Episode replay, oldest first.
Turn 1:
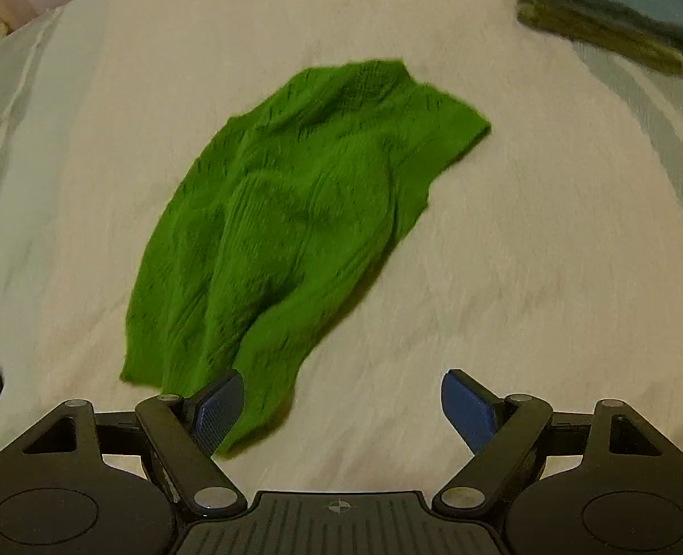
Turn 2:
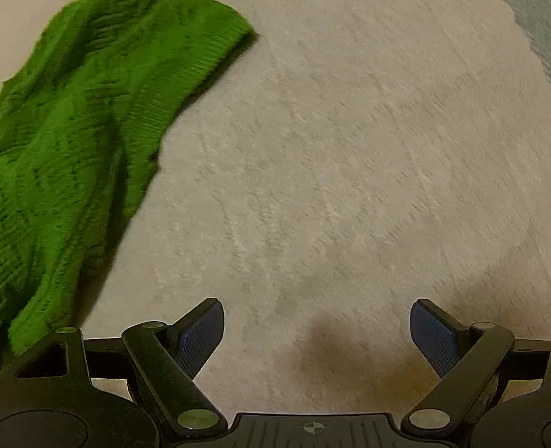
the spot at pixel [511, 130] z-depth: 260mm
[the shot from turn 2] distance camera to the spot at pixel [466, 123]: 271mm
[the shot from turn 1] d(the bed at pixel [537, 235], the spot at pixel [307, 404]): 303mm
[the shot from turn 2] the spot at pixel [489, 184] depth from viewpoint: 260mm
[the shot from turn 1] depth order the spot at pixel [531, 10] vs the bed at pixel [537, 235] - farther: The spot at pixel [531, 10]
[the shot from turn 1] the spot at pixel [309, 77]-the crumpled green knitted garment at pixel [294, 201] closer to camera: The crumpled green knitted garment at pixel [294, 201]
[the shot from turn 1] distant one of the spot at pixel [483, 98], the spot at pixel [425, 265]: The spot at pixel [483, 98]
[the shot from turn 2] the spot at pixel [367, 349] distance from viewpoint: 265mm
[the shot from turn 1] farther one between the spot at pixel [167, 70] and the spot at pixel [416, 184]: The spot at pixel [167, 70]
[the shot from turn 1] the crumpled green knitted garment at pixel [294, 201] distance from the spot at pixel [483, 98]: 305mm
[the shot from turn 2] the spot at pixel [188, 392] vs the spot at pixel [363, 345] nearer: The spot at pixel [188, 392]
